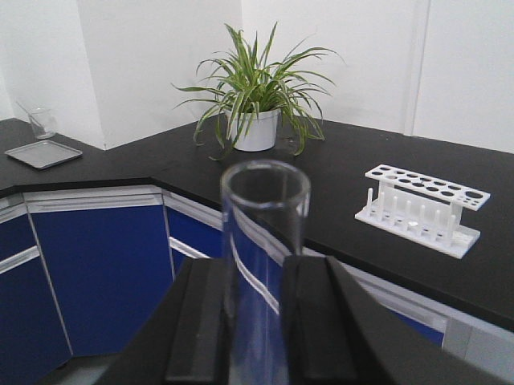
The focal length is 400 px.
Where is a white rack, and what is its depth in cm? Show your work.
Pixel: (416, 206)
Edges: (411, 239), (431, 177)
Size in the image = √((431 − 411)² + (239 − 177)²) = 65 px
Physical size ≈ 13.4 cm
Distance = focal length × physical size / size in the image = 400 × 13.4 / 65 = 82.5 cm
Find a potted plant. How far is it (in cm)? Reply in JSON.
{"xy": [254, 90], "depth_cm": 114.0}
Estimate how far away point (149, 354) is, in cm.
7.7
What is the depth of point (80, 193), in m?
1.124
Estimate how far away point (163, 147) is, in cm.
130.7
